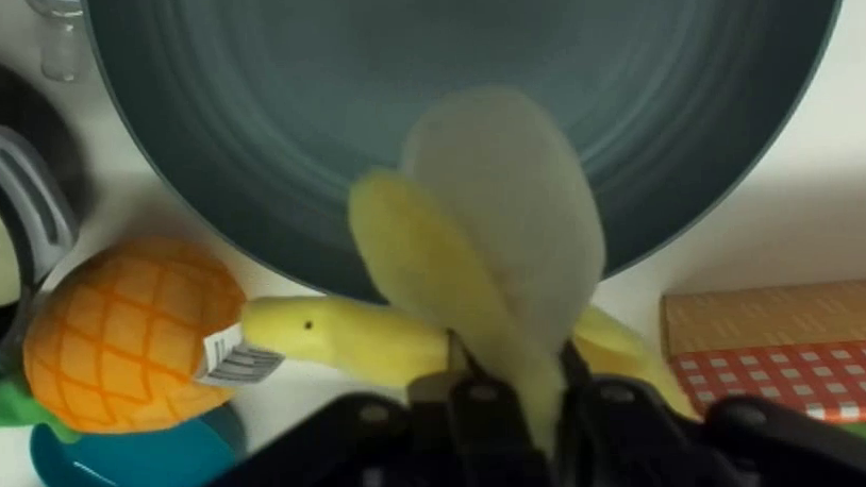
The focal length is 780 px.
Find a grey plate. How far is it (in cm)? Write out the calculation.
Position in the image: (304, 1)
Edge pixels: (109, 87), (803, 87)
Apparent span = 803 − 109 = 694 px
Physical span ≈ 25.2 cm
Depth = focal length × physical span ÷ apparent span = 780 × 25.2 ÷ 694 = 28.3 cm
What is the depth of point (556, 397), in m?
0.137
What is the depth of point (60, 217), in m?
0.279
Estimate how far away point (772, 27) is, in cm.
27.4
